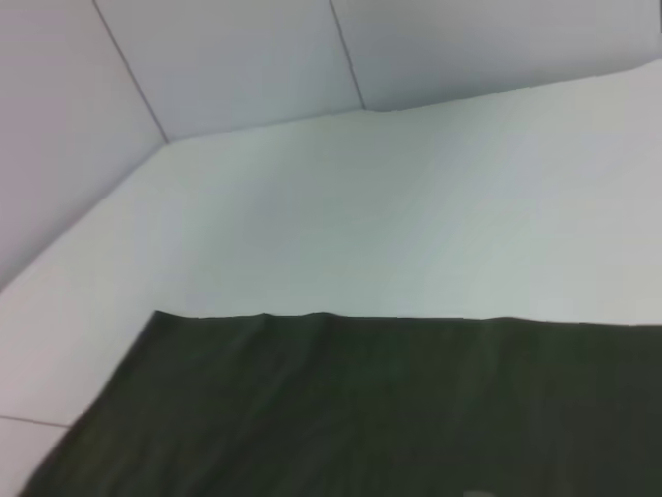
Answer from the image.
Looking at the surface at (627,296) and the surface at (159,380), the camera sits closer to the surface at (627,296).
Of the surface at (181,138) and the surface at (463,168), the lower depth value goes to the surface at (463,168).
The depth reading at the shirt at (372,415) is 44.9 cm.
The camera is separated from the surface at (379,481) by 40.1 cm.
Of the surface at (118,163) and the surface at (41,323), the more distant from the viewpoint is the surface at (118,163).
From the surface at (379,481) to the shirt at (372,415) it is 5.6 cm.
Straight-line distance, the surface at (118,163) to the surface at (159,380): 59.7 cm.
